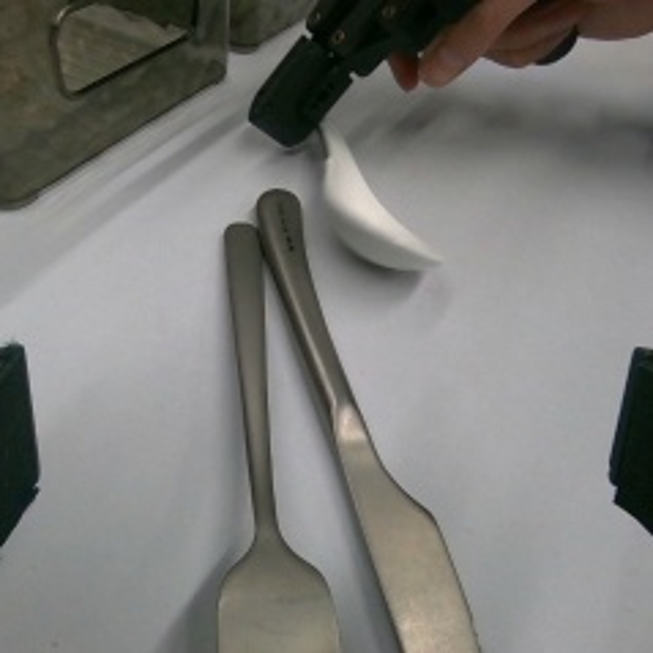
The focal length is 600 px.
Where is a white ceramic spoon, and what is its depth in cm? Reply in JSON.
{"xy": [372, 233], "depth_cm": 20.8}
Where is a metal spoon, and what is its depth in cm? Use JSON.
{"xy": [277, 607], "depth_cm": 13.1}
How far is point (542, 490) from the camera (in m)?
0.166
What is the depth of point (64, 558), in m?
0.143
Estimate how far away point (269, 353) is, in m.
0.191
